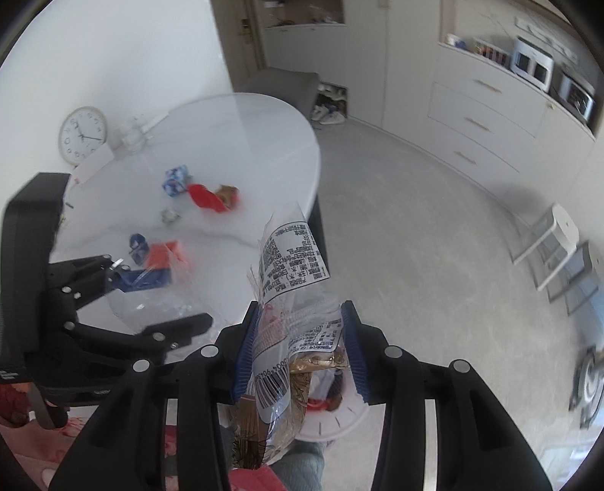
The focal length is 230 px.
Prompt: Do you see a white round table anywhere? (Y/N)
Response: Y

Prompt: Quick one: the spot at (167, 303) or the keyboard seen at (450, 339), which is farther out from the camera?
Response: This image doesn't seem to have a keyboard in it.

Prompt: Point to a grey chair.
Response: (278, 88)

